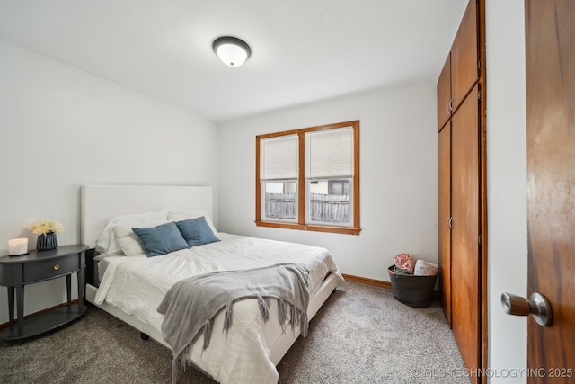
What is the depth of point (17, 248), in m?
1.86
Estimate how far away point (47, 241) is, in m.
2.04
